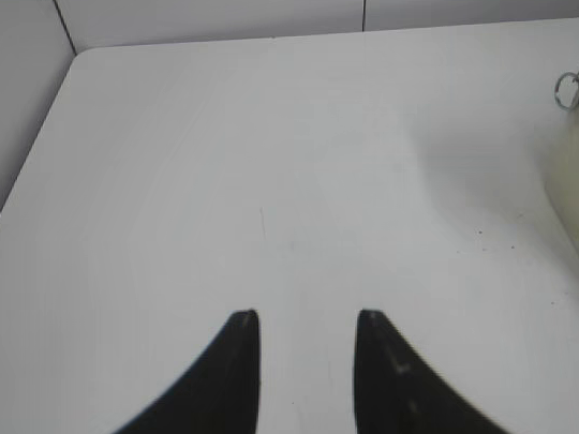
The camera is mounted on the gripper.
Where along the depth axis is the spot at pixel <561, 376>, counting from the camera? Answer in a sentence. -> The depth of the spot at pixel <561, 376> is 35.9 cm.
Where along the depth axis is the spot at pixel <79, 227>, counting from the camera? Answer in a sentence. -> The depth of the spot at pixel <79, 227> is 47.3 cm.
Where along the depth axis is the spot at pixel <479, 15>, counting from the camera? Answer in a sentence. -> The depth of the spot at pixel <479, 15> is 71.4 cm.
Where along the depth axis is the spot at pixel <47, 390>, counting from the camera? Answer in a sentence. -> The depth of the spot at pixel <47, 390> is 37.2 cm.
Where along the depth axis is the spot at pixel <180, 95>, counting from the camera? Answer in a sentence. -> The depth of the spot at pixel <180, 95> is 60.5 cm.
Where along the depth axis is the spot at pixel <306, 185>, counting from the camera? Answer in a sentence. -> The depth of the spot at pixel <306, 185> is 49.5 cm.
